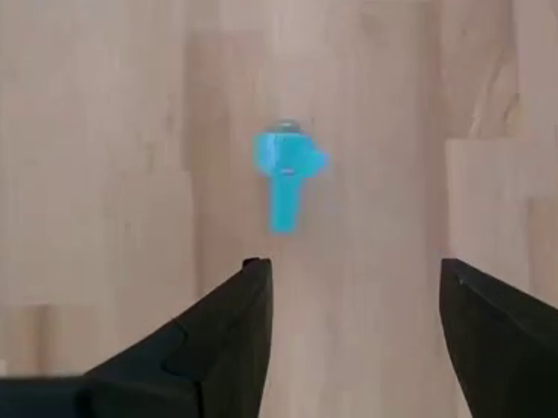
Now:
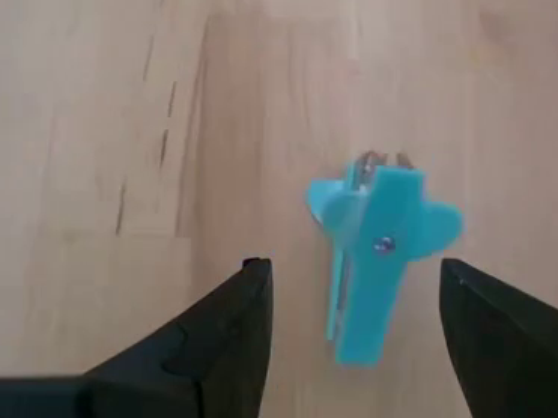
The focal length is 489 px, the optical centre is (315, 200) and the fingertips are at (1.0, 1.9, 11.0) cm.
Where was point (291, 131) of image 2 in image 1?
[243, 103]
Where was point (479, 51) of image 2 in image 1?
[358, 43]
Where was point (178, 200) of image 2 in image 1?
[181, 147]
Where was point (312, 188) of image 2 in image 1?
[256, 137]
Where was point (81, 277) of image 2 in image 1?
[133, 197]
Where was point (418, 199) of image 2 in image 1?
[301, 151]
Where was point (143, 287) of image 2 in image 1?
[167, 201]
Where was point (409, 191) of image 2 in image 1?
[297, 148]
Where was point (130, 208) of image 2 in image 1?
[155, 155]
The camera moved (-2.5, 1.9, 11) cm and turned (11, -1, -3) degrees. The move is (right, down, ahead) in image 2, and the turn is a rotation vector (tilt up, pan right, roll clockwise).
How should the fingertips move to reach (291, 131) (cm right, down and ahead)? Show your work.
Same point in image 1: (243, 103)
Lens distortion: small
Corrected for the turn = (243, 103) rotated by (-11, 1, 3) degrees = (256, 195)
Parallax in y = 195 - 131 = 64 px
Pixels from centre = 195 - 200 = -5 px
Depth = (focal length × move down - pixels from centre × move ahead) / parallax = (489 × 1.9 - (-5) × 11) / 64 = (929.1 - (-55)) / 64 = 984.1 / 64 = 15.4 cm
Right of the camera = (x - centre x) × depth / focal length = (291 - 315) × 15.4 / 489 = -0.8 cm
Down from the camera = (y - centre y) × depth / focal length = (131 - 200) × 15.4 / 489 = -2.2 cm
Offset = (right, down, depth) - fingertips = (-0.8, -2.2, 15.4) - (1.0, 1.9, 11.0) = (-1.8, -4.1, 4.4) cm
Would the fingertips close on that exact spot? no
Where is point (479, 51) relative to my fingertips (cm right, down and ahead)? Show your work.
Same point in image 1: (358, 43)
Lens distortion: small
Corrected for the turn = (358, 43) rotated by (-11, 1, 3) degrees = (370, 144)
Parallax in x = 370 - 479 = -109 px
Pixels from centre = 370 - 315 = 55 px
Depth = (focal length × move right - pixels from centre × move ahead) / parallax = (489 × (-2.5) - 55 × 11) / (-109) = (-1222.5 - 605) / (-109) = -1827.5 / (-109) = 16.8 cm
Right of the camera = (x - centre x) × depth / focal length = (479 - 315) × 16.8 / 489 = 5.6 cm
Down from the camera = (y - centre y) × depth / focal length = (51 - 200) × 16.8 / 489 = -5.1 cm
Offset = (right, down, depth) - fingertips = (5.6, -5.1, 16.8) - (1.0, 1.9, 11.0) = (4.6, -7.0, 5.8) cm
Would the fingertips close on that exact spot? no
